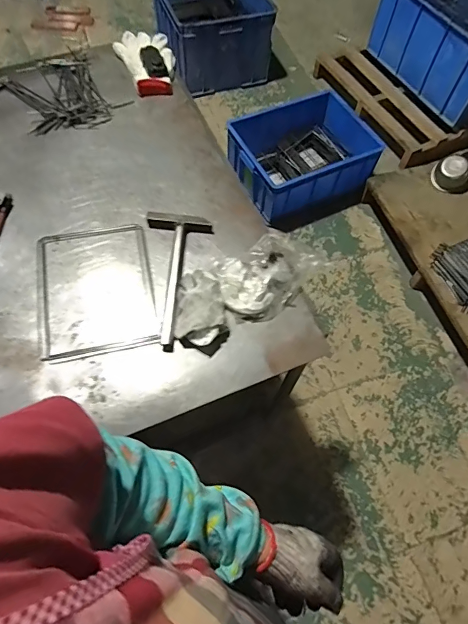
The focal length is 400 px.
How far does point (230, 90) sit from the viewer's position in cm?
215.3

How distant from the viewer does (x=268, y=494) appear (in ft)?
4.036

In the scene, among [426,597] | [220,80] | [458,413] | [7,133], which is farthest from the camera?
[220,80]

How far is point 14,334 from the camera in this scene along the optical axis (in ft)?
2.220

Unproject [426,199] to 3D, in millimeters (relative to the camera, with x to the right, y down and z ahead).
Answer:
(785, -458, 1651)

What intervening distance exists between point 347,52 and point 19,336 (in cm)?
228.2

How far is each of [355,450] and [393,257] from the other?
2.624 feet

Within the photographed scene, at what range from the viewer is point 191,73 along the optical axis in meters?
2.020

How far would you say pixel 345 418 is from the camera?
4.422ft

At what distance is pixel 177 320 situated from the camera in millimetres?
686

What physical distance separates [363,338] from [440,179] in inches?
30.25

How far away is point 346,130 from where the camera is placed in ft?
6.026

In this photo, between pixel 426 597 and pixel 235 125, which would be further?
pixel 235 125

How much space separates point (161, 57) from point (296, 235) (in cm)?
87.6

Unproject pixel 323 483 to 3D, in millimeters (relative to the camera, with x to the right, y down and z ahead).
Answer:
(275, 528, 1248)

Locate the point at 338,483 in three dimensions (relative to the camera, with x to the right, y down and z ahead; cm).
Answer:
(32.1, 52.9, 124.6)

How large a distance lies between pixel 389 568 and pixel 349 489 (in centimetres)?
22.2

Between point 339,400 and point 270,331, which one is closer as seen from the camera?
point 270,331

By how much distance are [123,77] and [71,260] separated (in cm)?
56.0

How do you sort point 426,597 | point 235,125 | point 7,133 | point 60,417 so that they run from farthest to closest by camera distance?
1. point 235,125
2. point 426,597
3. point 7,133
4. point 60,417

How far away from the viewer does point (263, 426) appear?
1.305m

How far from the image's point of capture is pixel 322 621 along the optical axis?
108.2 centimetres

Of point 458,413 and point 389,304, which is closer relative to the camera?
point 458,413
